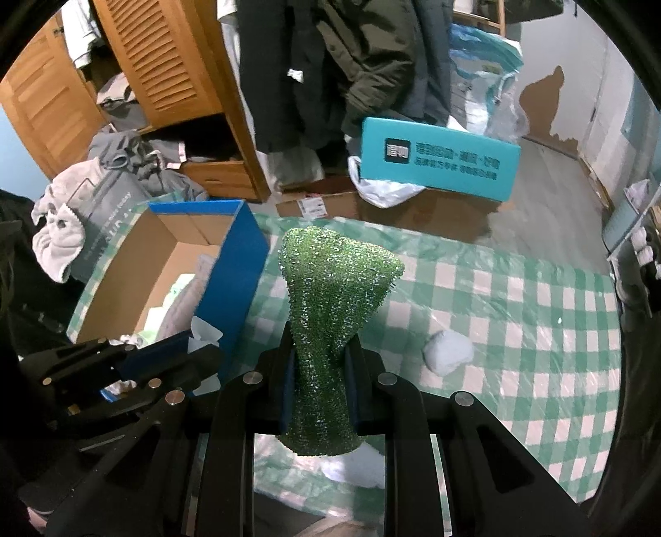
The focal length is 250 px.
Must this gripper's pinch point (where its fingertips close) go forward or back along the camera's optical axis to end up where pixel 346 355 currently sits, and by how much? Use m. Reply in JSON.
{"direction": "back", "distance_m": 0.035}

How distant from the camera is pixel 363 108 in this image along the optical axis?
41.0 cm

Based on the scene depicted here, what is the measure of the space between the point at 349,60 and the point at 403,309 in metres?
0.54

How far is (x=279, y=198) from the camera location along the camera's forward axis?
88.5cm

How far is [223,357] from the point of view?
0.440ft

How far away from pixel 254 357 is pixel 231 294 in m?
0.09

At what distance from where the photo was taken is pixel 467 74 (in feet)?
1.06

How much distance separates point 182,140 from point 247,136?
39.7cm

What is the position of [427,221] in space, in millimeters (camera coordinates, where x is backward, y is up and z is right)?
(-593, 116, 271)

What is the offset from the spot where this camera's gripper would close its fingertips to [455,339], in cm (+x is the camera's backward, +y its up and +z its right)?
(-12.4, -4.6, 15.3)

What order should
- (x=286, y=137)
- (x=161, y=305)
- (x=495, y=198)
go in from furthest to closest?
(x=286, y=137), (x=495, y=198), (x=161, y=305)

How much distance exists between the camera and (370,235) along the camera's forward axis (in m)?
0.37

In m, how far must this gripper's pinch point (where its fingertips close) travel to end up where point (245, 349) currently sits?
0.23

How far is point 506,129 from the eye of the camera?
375 millimetres

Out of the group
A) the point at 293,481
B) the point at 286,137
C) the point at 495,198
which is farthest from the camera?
the point at 286,137

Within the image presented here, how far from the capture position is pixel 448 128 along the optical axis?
396 mm

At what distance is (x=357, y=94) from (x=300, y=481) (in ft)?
2.01

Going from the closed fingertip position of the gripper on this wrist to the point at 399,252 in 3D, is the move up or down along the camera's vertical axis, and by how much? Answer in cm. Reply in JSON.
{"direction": "up", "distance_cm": 5.8}

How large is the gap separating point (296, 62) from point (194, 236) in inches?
17.19

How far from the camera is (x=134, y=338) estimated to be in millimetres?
279

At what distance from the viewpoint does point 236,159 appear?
86.1cm

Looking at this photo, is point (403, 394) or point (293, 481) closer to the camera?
point (403, 394)

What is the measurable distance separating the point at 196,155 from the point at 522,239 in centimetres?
135.5

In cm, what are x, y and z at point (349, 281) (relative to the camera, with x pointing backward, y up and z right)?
(-10.3, -0.6, 1.2)

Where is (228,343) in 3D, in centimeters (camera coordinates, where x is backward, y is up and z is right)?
(-30.8, -10.0, -11.9)

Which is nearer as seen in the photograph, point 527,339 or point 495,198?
point 527,339
